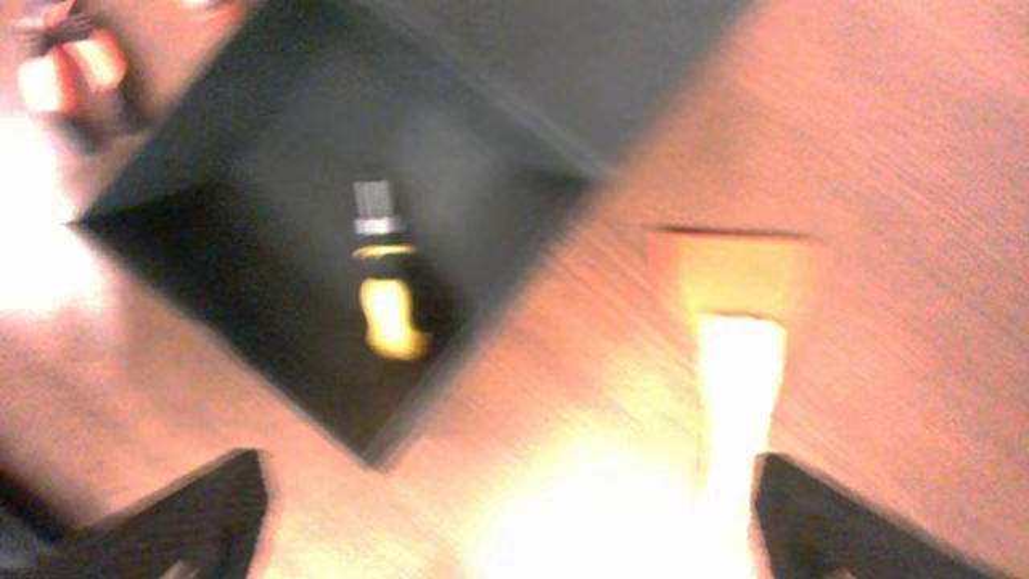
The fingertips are 0.240 m off the table.
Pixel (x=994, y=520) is 0.000 m above the table.
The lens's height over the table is 0.336 m.
